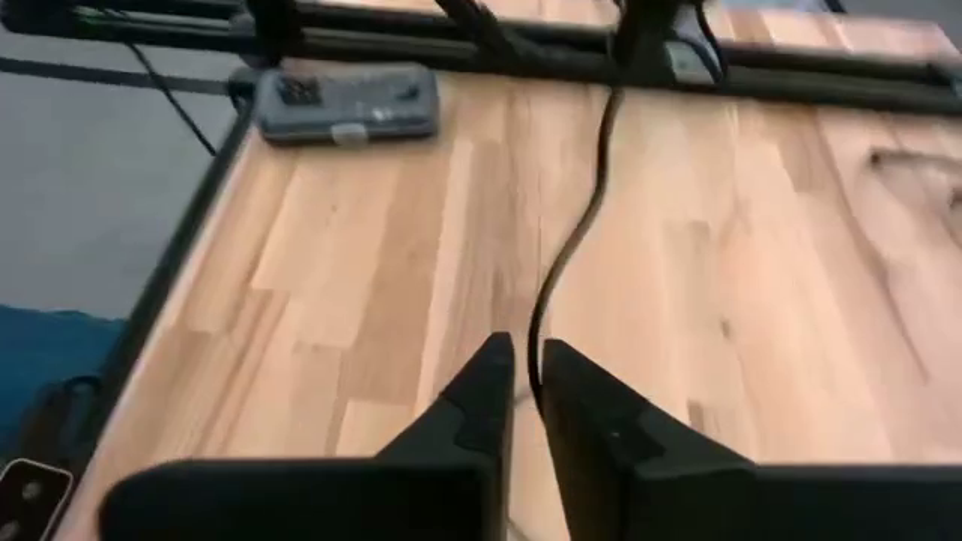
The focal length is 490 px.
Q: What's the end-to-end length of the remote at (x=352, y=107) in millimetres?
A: 154
